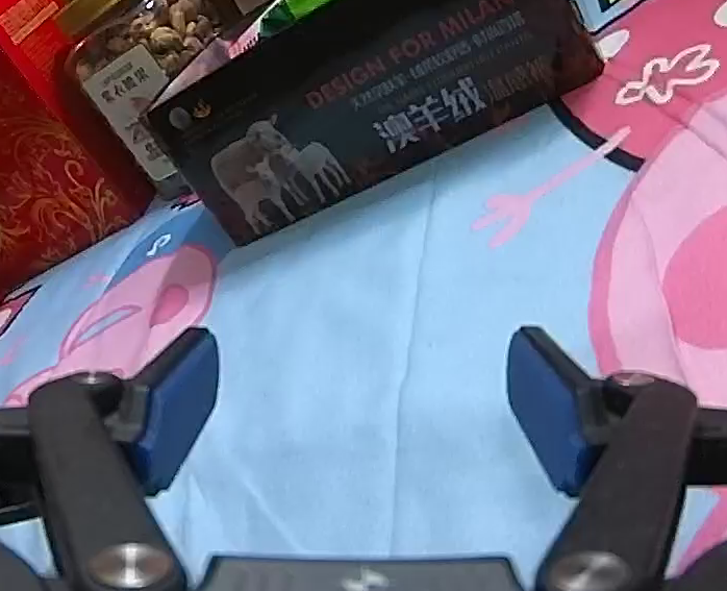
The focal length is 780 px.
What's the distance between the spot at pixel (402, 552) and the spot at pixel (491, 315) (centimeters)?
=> 8.2 cm
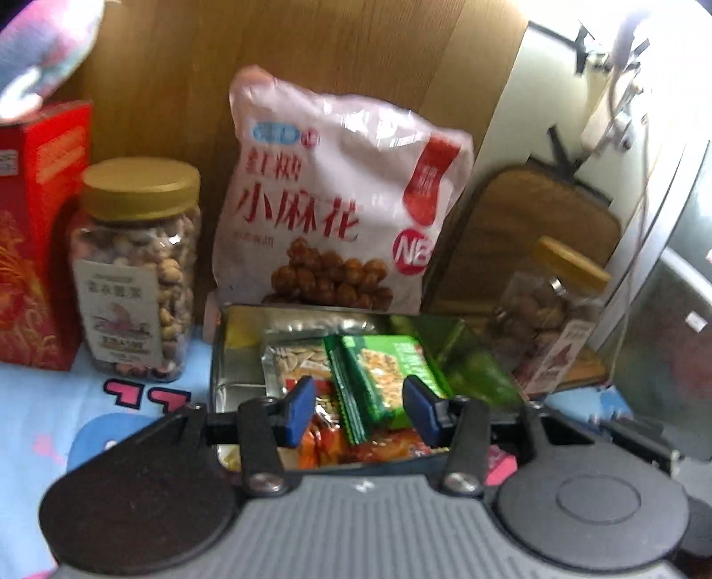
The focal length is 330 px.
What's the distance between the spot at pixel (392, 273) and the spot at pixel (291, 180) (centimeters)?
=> 11.6 cm
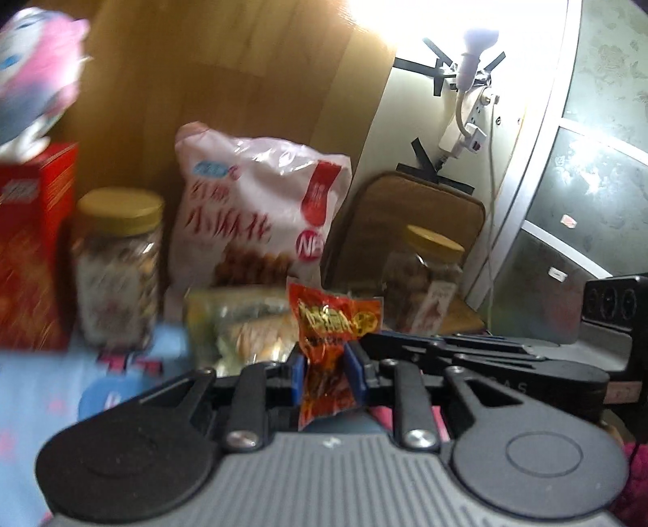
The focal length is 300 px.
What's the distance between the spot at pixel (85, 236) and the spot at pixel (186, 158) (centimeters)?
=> 13.9 cm
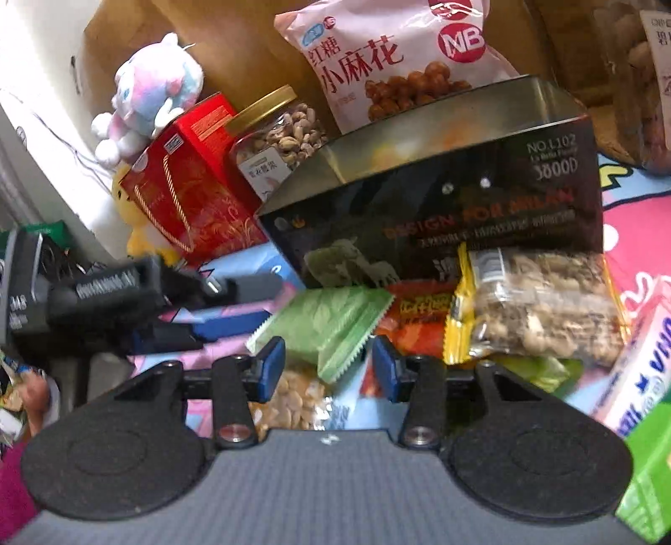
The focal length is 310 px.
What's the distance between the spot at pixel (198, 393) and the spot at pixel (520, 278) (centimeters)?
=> 13.4 cm
